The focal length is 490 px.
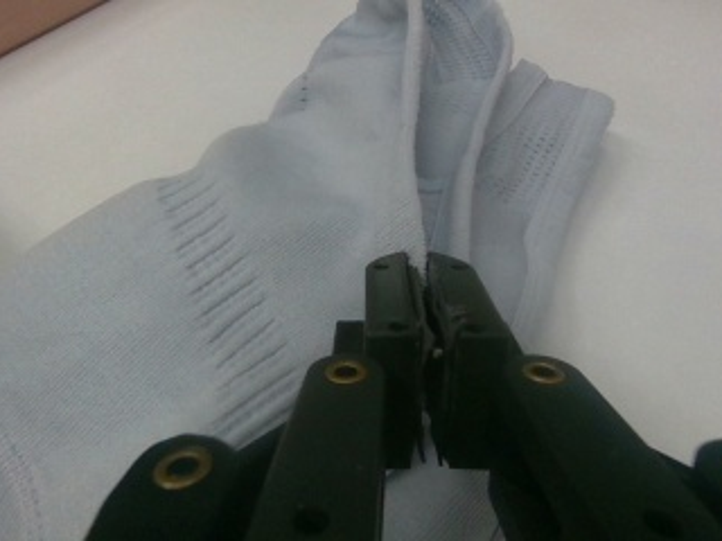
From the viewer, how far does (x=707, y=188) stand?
209 millimetres

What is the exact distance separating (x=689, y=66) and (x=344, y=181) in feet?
0.695

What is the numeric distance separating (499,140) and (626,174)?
66mm

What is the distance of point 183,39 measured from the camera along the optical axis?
32.7 centimetres

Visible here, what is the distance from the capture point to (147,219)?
18.5 centimetres

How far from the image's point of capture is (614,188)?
21.3 centimetres

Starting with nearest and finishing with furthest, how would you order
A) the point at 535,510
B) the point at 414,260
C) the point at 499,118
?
the point at 535,510, the point at 414,260, the point at 499,118

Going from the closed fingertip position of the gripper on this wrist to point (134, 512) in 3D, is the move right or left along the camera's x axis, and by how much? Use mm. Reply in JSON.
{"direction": "left", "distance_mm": 35}

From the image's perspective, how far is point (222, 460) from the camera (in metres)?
0.061

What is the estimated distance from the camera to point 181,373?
158 millimetres

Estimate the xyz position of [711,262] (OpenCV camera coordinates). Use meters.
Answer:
(0.136, -0.003, 0.186)

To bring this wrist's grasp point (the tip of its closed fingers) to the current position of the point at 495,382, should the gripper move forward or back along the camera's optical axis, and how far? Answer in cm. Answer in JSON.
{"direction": "back", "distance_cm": 3.4}

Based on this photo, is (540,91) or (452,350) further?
(540,91)

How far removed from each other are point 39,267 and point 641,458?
0.642 ft

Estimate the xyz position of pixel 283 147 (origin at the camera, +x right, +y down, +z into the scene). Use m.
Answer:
(-0.032, -0.050, 0.201)

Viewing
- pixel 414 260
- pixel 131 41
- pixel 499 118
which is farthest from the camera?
pixel 131 41

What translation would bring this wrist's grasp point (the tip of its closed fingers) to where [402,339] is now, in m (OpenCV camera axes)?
(-0.003, 0.005, -0.030)

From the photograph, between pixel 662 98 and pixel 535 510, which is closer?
pixel 535 510

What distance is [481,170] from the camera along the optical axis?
7.59 inches

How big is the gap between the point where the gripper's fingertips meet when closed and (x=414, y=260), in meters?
0.031

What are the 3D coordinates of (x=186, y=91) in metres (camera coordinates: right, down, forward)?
(-0.103, -0.106, 0.289)

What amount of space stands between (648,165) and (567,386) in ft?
0.626

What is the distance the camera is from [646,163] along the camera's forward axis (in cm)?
22.0

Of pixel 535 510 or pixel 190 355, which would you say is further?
pixel 190 355

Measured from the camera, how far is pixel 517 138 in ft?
0.654

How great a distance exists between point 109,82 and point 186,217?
7.00 inches

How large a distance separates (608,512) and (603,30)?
0.314 m
